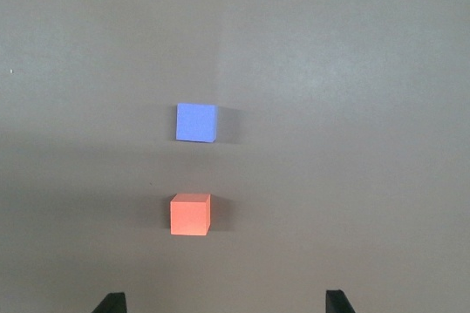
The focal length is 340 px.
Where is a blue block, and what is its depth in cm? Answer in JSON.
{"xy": [197, 119], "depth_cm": 55.0}
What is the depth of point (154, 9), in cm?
57.6
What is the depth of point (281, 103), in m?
0.604
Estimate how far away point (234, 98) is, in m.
0.604
